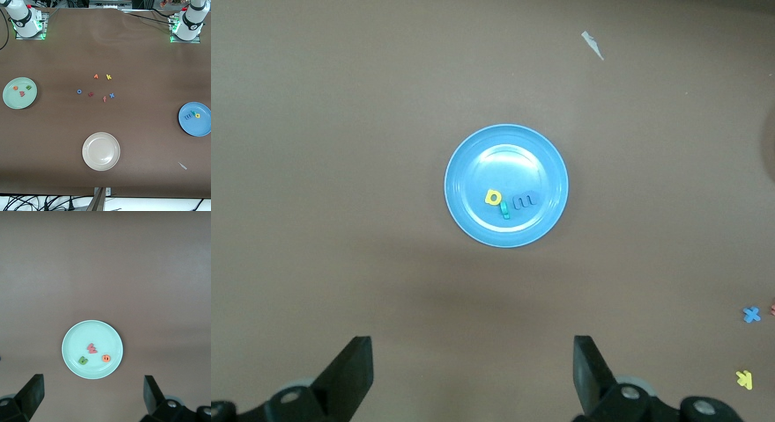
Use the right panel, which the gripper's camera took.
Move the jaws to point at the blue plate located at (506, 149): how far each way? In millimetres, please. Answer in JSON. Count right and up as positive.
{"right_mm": 27, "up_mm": 133}
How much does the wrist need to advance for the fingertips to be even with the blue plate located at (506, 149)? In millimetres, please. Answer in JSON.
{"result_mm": 406}
